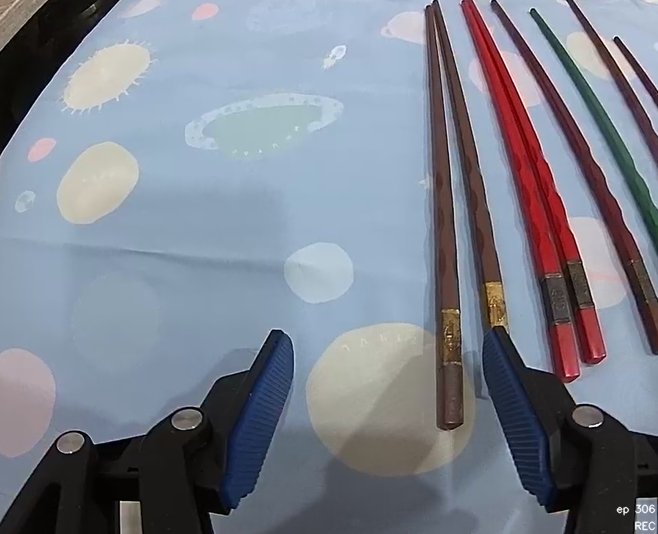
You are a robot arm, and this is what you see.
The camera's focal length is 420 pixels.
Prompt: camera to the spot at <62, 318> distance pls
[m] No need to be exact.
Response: 0.15

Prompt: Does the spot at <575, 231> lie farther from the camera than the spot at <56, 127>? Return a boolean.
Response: False

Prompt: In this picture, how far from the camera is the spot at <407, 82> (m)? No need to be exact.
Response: 0.19

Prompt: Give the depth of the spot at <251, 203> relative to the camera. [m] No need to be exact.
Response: 0.17

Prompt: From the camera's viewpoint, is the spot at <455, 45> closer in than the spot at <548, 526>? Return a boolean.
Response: False

